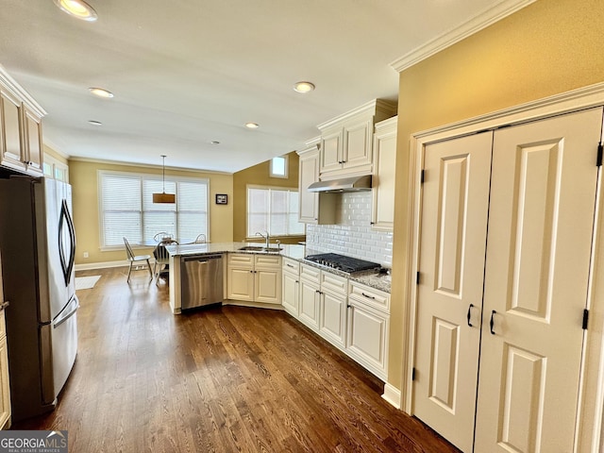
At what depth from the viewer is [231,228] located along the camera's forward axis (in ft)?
25.9

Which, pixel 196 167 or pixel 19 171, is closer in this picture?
pixel 19 171

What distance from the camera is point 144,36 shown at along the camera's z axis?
1576 mm

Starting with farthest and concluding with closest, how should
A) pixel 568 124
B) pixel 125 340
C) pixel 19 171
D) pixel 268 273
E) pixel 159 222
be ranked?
pixel 159 222 > pixel 268 273 > pixel 125 340 > pixel 19 171 > pixel 568 124

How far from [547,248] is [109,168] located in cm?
770

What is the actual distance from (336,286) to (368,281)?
0.47 meters

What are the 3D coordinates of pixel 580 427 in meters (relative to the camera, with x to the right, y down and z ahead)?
(1.26, 0.91, 1.18)

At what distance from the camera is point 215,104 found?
8.61ft

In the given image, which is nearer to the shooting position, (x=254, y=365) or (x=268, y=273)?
(x=254, y=365)

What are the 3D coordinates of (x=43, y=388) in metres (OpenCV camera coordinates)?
(-1.85, 1.16, 1.87)

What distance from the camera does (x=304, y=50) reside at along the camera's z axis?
172 centimetres

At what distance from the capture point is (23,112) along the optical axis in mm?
2156

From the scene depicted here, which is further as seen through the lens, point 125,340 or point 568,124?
point 125,340

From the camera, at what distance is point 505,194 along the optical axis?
138cm

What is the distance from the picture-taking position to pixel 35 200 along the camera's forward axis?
181 centimetres

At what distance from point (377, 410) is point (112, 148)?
5730 millimetres

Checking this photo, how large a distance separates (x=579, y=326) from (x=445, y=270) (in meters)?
0.62

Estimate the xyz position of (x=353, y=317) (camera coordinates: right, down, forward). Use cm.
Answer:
(49, 87, 250)

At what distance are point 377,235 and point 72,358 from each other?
3.16 meters

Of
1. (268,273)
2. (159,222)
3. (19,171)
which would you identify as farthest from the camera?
(159,222)

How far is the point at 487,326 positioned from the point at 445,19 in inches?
68.0

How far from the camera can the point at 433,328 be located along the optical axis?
174cm

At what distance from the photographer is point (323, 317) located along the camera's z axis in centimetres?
291
